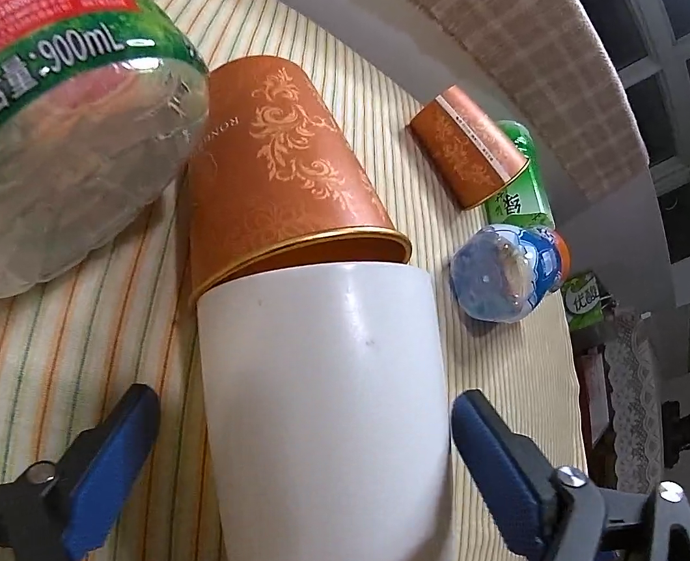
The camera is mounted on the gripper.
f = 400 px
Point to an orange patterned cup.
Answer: [288, 176]
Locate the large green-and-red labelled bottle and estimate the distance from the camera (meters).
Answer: [34, 118], 0.044 m
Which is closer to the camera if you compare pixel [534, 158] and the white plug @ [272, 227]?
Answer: I don't see the white plug anywhere in the frame.
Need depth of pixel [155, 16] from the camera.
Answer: 0.061 m
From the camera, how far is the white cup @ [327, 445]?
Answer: 0.082 m
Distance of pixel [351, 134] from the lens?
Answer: 0.246 m
